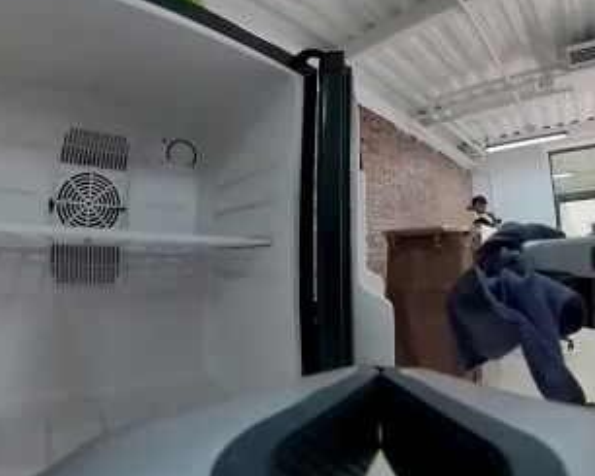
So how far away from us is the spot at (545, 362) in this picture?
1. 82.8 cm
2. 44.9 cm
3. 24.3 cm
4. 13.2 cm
4
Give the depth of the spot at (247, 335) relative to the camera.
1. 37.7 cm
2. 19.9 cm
1
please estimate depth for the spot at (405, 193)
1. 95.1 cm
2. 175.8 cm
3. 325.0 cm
3
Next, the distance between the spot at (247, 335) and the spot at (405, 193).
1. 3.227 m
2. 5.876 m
1
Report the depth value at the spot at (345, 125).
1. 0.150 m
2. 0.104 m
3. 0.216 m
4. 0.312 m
4
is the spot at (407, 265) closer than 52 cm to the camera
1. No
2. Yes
1
